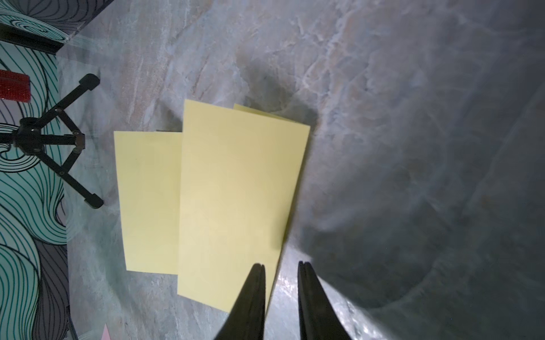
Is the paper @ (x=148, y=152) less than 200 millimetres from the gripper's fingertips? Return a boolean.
True
